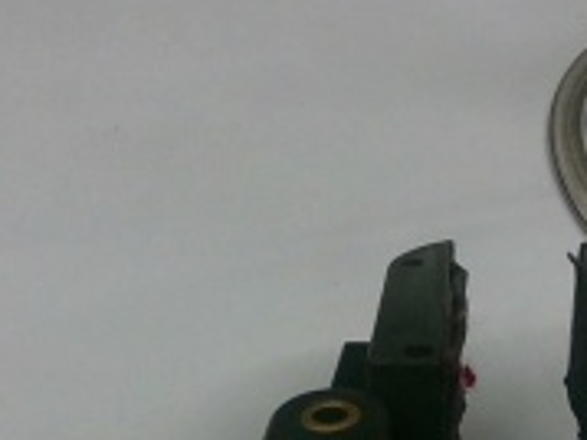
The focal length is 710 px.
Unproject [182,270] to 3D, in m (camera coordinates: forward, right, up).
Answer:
(0.163, -0.023, -0.011)

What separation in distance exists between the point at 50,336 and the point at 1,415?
0.060ft

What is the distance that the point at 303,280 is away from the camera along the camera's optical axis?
0.15 meters

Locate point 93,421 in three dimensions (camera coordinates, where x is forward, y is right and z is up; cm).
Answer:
(13.9, -3.6, -3.8)

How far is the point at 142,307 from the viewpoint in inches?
6.19

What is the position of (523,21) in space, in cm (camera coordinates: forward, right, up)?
(21.6, 7.1, 6.2)

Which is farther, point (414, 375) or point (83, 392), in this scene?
point (83, 392)

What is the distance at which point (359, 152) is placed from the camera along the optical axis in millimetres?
183

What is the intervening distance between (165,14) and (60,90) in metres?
0.04

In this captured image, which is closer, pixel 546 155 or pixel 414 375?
pixel 414 375

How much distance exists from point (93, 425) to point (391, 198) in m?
0.08

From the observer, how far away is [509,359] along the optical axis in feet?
0.43

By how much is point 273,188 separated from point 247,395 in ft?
0.19

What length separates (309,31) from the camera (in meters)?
0.23

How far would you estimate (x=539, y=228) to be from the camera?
15.5 cm

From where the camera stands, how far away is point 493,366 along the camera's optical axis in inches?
5.19

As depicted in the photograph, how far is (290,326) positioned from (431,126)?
0.232ft

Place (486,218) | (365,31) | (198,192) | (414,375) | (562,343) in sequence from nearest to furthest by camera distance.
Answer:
(414,375) < (562,343) < (486,218) < (198,192) < (365,31)

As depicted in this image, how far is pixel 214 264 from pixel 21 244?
0.04 meters

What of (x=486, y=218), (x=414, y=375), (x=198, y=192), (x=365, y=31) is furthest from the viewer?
(x=365, y=31)

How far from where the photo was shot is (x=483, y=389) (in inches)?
5.07

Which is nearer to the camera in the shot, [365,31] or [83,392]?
[83,392]

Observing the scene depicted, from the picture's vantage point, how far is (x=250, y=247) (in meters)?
0.17
